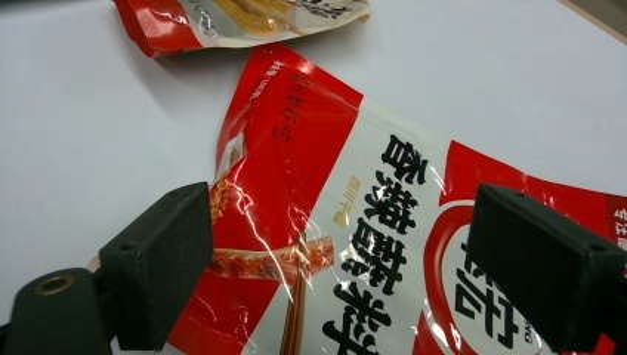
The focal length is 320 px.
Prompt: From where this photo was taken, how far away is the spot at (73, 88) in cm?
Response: Around 15cm.

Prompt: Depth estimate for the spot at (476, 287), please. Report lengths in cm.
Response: Depth: 14cm.

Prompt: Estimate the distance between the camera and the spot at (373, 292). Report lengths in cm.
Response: 13cm, roughly.

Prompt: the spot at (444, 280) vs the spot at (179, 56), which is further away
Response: Looks like the spot at (179, 56).

